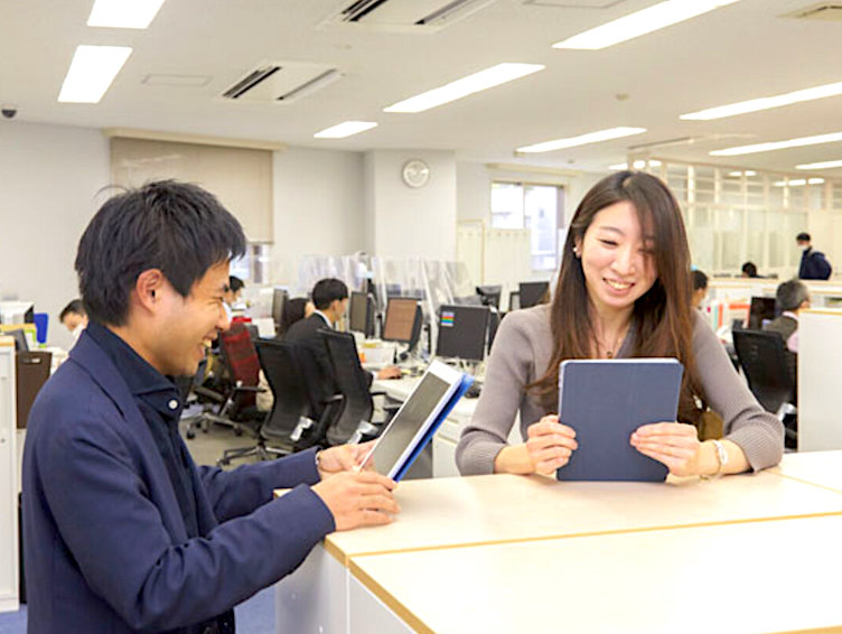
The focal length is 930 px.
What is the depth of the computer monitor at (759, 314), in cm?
698.4
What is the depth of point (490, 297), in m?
8.812
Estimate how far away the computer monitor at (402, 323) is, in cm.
662.9
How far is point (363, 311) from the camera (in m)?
7.455
